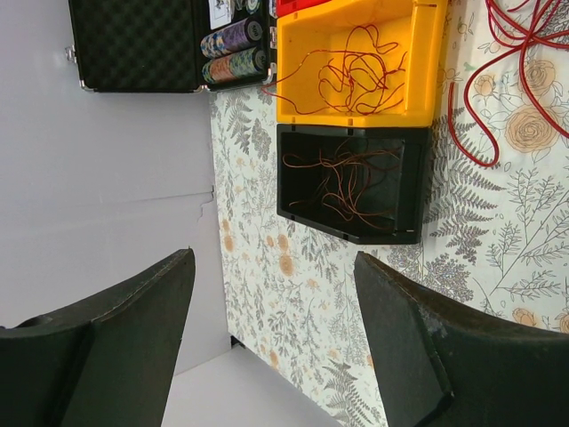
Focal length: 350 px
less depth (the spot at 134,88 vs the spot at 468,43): the spot at 468,43
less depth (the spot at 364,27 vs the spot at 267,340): the spot at 364,27
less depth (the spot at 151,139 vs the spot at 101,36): the spot at 101,36
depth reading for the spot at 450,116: 34.3cm
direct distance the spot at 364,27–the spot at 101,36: 44.9cm
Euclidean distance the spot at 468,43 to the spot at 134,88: 53.1cm
